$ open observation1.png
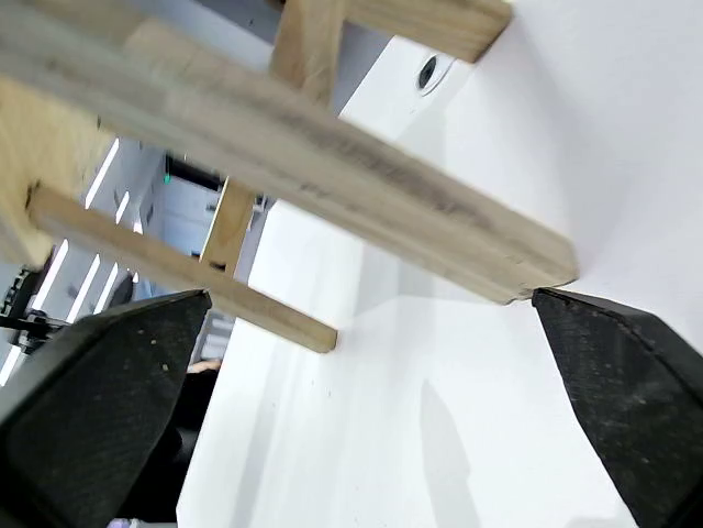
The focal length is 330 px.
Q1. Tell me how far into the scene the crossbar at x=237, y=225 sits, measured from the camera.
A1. 0.246 m

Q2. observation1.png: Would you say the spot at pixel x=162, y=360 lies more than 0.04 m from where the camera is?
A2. Yes

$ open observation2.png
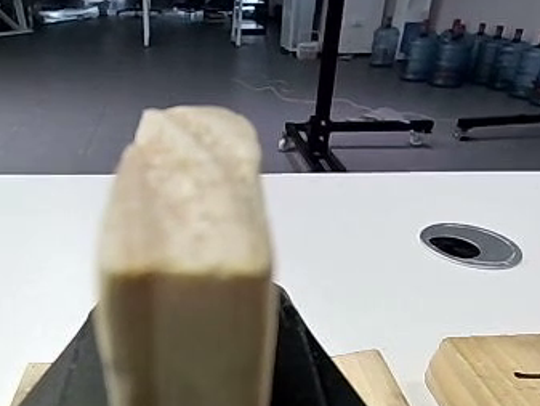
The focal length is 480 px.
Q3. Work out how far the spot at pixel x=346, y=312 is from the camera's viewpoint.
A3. 0.253 m

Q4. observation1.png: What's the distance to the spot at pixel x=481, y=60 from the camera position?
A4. 0.224 m

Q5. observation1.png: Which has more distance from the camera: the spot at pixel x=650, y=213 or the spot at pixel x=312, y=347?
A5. The spot at pixel x=312, y=347

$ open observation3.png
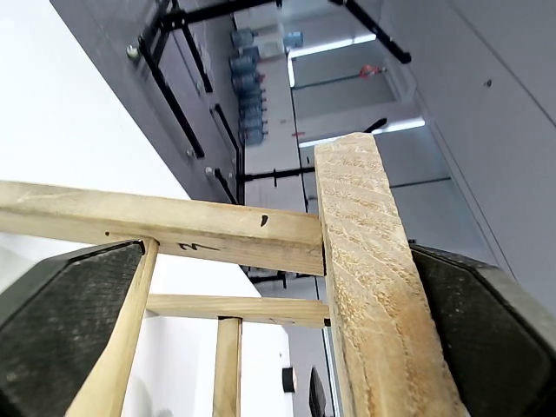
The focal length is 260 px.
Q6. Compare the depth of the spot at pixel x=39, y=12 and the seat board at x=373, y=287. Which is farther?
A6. The spot at pixel x=39, y=12

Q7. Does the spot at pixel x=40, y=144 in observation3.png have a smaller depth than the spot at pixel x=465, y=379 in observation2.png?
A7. No

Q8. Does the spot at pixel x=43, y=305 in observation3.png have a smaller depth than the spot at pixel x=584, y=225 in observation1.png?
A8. Yes

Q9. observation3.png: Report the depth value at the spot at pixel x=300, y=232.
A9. 0.100 m

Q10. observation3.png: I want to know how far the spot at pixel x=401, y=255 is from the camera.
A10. 0.080 m

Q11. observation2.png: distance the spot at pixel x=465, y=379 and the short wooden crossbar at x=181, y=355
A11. 0.168 m

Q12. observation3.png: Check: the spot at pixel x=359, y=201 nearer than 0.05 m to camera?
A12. No

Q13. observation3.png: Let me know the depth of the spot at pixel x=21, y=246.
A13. 0.191 m

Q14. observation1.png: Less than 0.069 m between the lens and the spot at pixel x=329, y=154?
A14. No

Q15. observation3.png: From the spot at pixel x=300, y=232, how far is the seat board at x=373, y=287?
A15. 0.035 m

